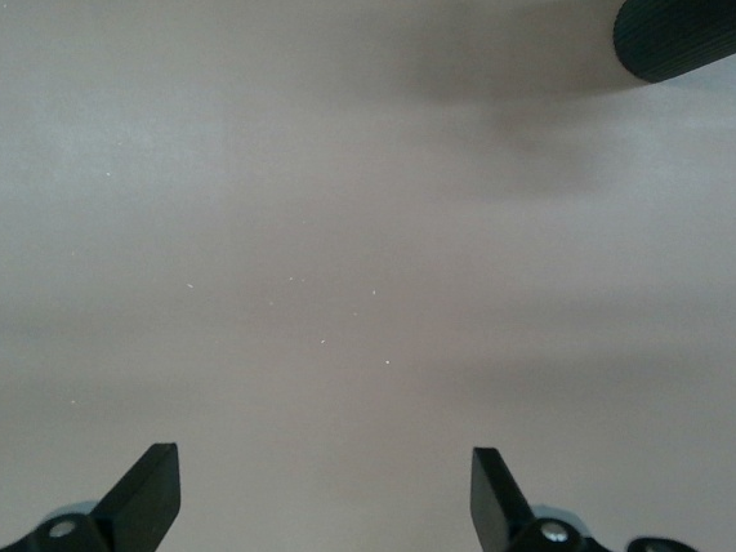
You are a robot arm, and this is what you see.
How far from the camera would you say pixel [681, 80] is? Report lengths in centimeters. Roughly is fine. 52
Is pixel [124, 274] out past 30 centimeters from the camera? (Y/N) Y
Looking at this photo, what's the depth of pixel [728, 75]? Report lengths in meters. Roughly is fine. 0.52
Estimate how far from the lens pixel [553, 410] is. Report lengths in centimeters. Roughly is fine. 57
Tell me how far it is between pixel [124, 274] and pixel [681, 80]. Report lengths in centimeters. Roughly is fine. 62
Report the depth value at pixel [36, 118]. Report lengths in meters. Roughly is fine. 0.51
